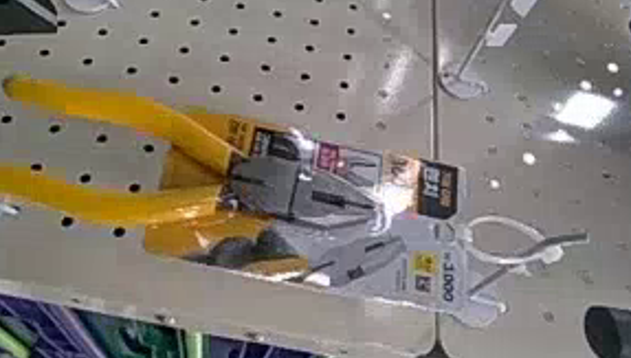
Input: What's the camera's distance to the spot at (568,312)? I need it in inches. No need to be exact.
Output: The depth is 11 in.
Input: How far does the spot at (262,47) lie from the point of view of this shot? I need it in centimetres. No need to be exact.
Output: The spot at (262,47) sits about 35 cm away.
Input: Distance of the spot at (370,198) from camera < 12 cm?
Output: No.
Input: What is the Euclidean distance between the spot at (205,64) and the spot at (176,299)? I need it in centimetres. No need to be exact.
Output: About 17 cm, straight-line.
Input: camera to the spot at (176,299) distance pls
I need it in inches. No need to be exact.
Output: Approximately 10 in.
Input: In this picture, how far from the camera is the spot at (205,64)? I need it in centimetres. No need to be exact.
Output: I'd say 33 cm.
